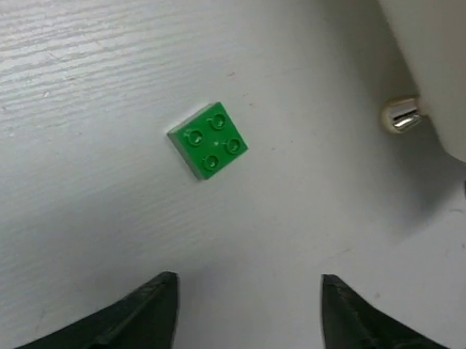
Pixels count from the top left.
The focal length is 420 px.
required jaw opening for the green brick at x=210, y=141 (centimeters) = 3.4
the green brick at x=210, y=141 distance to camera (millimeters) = 236
